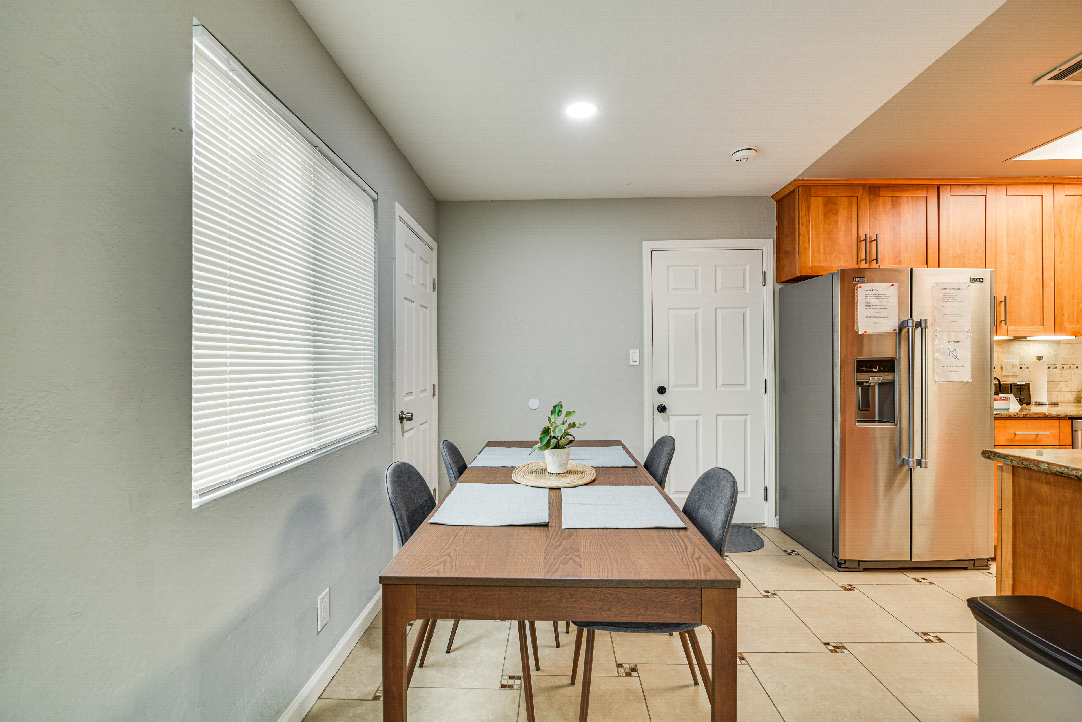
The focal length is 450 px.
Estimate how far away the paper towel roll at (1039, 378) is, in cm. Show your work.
Edges: (1039, 358), (1039, 403)
Physical size ≈ 33.3 cm
Size in pixels = 403 - 358 = 45 px
Distance from the camera = focal length × physical size / size in pixels = 450 × 33.3 / 45 = 333.0 cm
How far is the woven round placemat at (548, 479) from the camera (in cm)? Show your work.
Edges: (512, 473), (595, 477)
Physical size ≈ 34.9 cm
Size in pixels = √((595 - 512)² + (477 - 473)²) = 83 px
Distance from the camera = focal length × physical size / size in pixels = 450 × 34.9 / 83 = 189.2 cm
